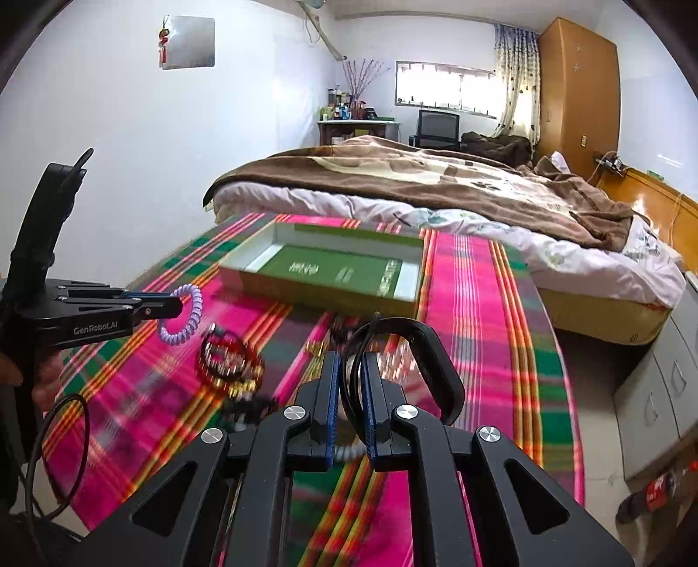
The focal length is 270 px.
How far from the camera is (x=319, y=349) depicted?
0.824 feet

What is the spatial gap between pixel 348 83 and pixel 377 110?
0.46m

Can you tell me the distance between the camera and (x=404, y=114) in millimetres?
2341

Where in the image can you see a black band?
(436, 362)

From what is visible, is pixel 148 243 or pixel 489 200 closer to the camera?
pixel 489 200

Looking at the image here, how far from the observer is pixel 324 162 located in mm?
981

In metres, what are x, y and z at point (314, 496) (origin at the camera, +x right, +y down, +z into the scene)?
(-0.022, 0.136, 0.140)

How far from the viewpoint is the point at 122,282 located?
3.433 ft

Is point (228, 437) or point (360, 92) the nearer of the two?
point (228, 437)

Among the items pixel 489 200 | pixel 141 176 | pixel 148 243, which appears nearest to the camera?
pixel 489 200

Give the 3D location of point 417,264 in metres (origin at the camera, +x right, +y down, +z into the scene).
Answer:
(0.099, -0.040, 0.366)

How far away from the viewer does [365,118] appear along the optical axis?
7.828 feet

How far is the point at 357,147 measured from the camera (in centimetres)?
119.6

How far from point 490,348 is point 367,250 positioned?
223 mm

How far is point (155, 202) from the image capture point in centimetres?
113.3

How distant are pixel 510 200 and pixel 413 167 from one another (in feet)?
1.50

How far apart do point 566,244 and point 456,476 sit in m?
0.83

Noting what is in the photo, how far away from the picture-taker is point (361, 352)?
11.7 cm
